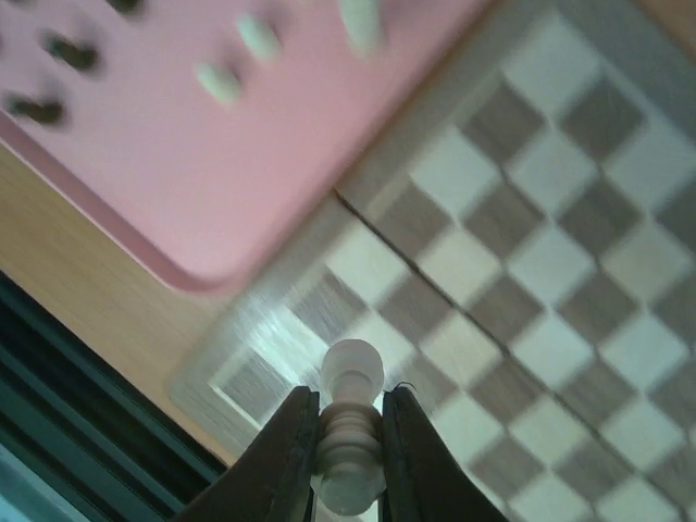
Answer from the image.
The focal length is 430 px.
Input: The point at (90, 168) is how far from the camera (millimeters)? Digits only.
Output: 238
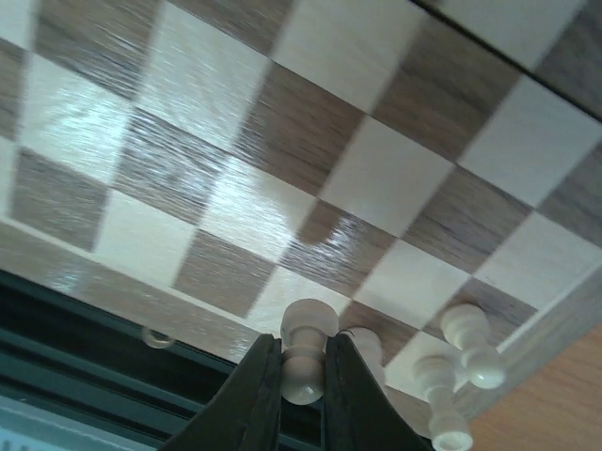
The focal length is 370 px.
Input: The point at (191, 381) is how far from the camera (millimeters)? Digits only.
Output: 216
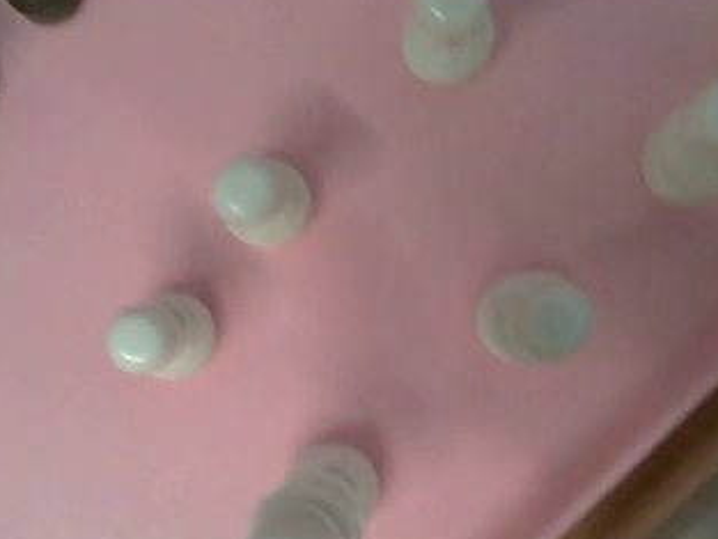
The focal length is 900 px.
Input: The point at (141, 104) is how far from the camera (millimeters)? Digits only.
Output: 174
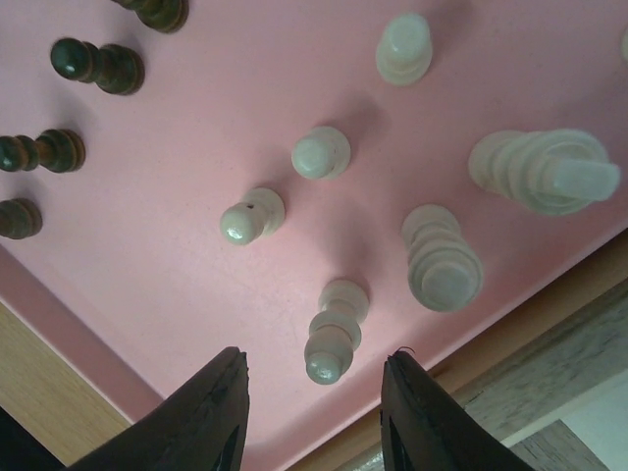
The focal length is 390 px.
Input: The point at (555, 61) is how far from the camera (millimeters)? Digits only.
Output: 105
